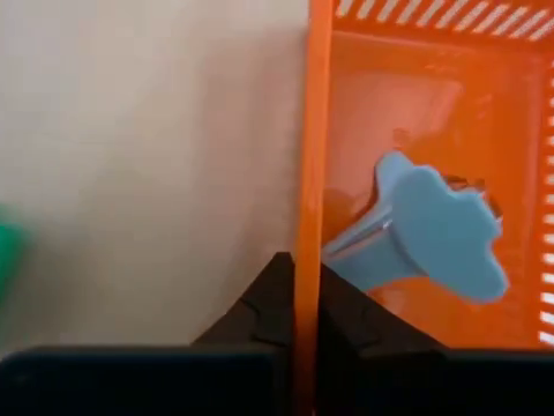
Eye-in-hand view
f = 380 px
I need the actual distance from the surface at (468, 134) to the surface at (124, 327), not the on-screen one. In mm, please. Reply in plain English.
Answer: Roughly 137 millimetres in a straight line.
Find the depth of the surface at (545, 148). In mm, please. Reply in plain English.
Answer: About 148 millimetres.
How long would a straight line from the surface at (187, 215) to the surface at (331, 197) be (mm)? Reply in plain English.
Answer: ~49 millimetres
